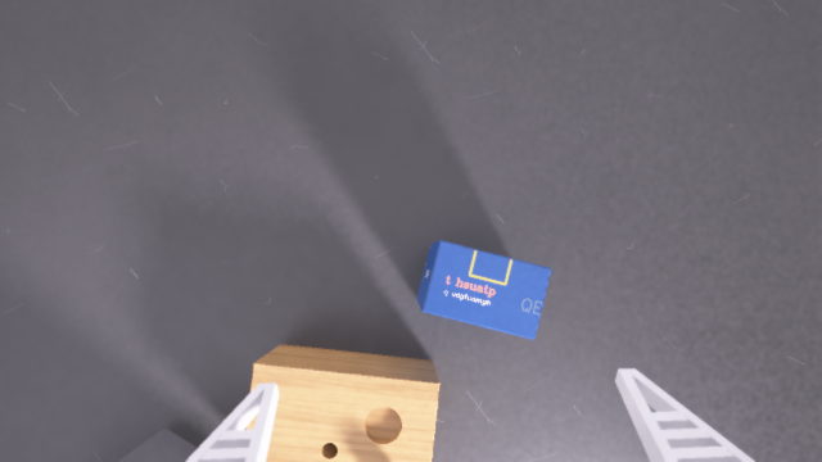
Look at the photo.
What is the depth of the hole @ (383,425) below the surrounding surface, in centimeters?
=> 0.6
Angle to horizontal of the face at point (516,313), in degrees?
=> 0
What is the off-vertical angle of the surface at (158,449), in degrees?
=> 0
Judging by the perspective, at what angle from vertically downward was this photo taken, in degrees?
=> 3
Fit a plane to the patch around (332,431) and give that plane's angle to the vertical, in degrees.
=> 90
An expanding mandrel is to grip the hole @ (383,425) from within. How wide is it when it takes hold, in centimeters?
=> 1.8
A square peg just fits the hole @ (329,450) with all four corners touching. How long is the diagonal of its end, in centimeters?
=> 0.8
